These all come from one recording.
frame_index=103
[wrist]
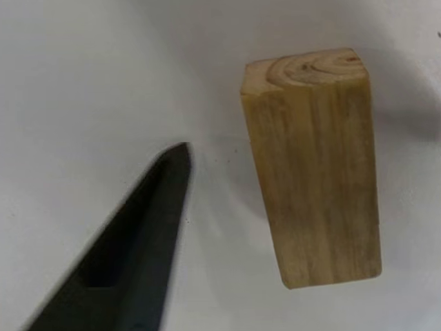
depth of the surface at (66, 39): 4.8 inches
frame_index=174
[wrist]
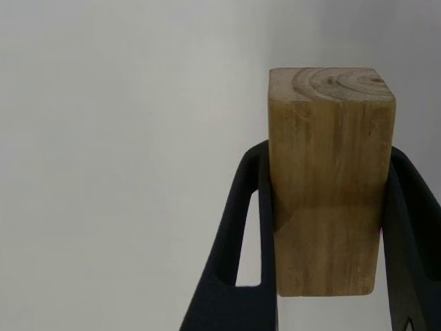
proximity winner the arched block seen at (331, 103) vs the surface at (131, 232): the arched block seen at (331, 103)
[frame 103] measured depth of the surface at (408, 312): 6.5 inches
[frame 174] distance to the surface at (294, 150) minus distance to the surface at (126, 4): -3.6 inches
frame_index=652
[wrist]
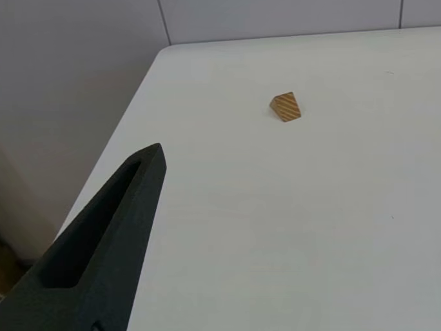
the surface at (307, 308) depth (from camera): 12.4 inches
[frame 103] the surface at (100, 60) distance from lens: 4.9 inches
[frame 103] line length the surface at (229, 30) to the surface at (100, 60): 1.5 inches
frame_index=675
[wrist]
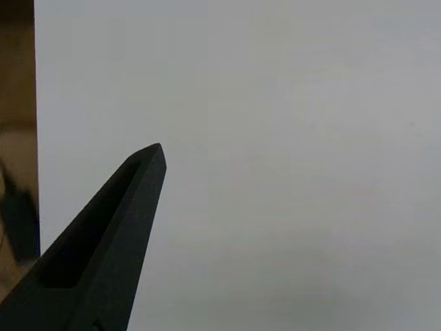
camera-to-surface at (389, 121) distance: 12.8 inches
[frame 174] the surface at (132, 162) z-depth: 8.7 inches
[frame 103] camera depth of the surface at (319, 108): 3.8 inches
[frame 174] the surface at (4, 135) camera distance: 9.0 inches
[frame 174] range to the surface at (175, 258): 9.5 inches
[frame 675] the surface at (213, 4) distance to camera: 14.2 inches
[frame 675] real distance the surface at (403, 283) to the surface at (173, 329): 7.8 inches
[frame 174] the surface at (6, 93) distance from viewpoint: 8.6 inches
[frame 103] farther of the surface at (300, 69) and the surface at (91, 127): the surface at (91, 127)
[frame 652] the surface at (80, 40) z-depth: 30.1 inches
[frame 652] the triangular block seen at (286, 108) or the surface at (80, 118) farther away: the surface at (80, 118)
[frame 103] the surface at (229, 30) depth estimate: 4.6 inches
